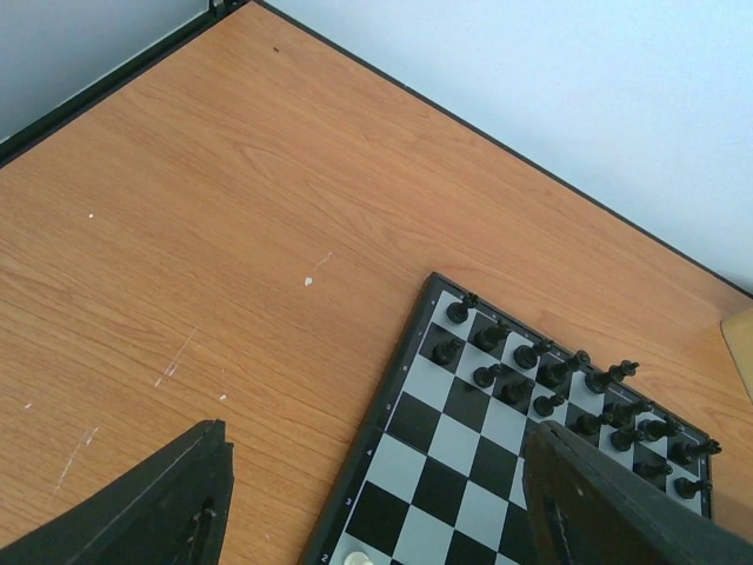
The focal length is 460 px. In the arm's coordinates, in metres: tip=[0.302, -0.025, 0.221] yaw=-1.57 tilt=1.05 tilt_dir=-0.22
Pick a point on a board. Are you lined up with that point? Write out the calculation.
Board: pixel (427, 491)
Going straight down, the gripper lands at: (251, 533)
Offset right in the image ≈ 0.103 m
Offset up in the image ≈ 0.026 m
Image right, in the arm's axes = (cos(yaw), sin(yaw)) = (cos(-1.57), sin(-1.57)) = (0.001, -1.000)
Image up, in the arm's axes = (-sin(yaw), cos(yaw)) = (1.000, 0.001)
Move = offset right * image right + offset up * image up = 0.103 * (0.001, -1.000) + 0.026 * (1.000, 0.001) = (0.026, -0.103) m
Goal = tip + move = (0.302, -0.025) + (0.026, -0.103) = (0.328, -0.128) m
Distance to move = sqrt(0.026^2 + (-0.103)^2) = 0.106 m
Lined up (within 0.02 m)? 0.106 >= 0.02, so no
